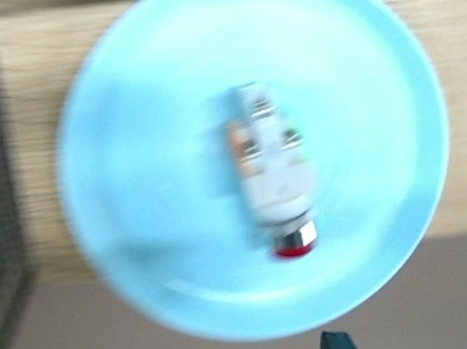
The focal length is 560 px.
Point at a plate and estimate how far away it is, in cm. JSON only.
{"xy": [145, 129], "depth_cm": 27.3}
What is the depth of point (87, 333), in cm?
48.2
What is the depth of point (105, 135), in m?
0.27
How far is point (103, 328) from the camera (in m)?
0.48
